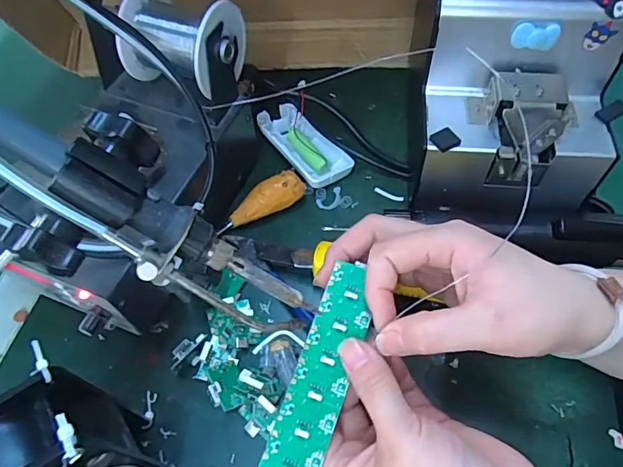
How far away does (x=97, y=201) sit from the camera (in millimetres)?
187

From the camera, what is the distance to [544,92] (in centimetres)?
29.9

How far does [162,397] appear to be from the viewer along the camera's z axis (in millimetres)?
318

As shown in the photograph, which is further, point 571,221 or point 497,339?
point 571,221

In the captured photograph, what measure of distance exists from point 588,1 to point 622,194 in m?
1.23

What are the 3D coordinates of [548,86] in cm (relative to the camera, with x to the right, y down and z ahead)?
(15.4, -9.6, 30.1)

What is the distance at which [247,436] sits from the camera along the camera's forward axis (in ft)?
0.99

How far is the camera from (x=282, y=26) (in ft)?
1.56

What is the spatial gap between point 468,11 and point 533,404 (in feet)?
0.83

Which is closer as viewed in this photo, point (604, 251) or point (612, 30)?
point (612, 30)

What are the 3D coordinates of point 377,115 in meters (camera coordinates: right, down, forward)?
(0.061, -0.109, 0.435)

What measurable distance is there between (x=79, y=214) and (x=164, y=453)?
186 millimetres

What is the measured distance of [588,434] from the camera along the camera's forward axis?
28.8 cm

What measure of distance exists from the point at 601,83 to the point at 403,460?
281mm

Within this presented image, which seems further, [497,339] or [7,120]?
[497,339]

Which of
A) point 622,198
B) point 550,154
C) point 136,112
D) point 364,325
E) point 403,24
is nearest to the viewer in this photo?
point 364,325

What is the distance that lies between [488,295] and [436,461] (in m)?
0.08

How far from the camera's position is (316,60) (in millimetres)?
474

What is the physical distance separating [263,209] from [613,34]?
0.26 metres

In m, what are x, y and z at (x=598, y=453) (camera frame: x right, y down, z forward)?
(0.172, 0.132, 0.279)

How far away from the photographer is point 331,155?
0.41 meters

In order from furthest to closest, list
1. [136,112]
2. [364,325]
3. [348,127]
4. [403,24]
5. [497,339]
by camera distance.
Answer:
1. [403,24]
2. [348,127]
3. [136,112]
4. [364,325]
5. [497,339]

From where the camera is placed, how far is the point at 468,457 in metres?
0.21
